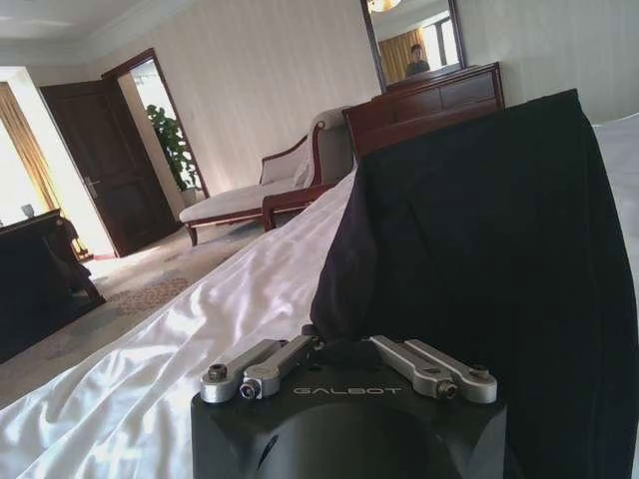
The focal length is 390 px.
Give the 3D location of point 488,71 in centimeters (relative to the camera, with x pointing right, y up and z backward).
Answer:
(117.2, 116.4, -261.4)

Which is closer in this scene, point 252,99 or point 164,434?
point 164,434

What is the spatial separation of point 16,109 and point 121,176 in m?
1.231

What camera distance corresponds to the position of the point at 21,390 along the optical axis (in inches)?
82.83

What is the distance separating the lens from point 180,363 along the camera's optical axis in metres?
0.535

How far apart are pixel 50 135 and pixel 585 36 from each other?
5.023m

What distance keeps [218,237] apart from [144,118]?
2.130 meters

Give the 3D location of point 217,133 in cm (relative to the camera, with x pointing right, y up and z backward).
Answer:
(-108.2, 121.7, -429.9)

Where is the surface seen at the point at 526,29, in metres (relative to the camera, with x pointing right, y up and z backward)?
(1.537, 1.558, -2.808)

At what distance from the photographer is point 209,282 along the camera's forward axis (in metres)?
0.831

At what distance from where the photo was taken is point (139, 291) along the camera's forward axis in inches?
123.88

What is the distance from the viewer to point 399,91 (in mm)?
2913

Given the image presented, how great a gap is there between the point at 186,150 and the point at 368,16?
113.59 inches

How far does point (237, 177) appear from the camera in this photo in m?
4.409

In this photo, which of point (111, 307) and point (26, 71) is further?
point (26, 71)

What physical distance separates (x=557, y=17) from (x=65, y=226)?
4.018 m

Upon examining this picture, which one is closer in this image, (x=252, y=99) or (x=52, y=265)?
(x=52, y=265)

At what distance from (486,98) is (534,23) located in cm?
70.8

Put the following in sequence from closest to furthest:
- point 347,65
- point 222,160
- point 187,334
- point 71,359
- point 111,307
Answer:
point 187,334, point 71,359, point 111,307, point 347,65, point 222,160

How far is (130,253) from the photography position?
4.678 m

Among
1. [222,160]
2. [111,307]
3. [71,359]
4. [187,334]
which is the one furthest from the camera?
[222,160]

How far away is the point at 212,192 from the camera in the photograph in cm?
465.8

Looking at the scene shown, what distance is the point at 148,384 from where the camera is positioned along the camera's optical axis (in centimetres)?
51.1
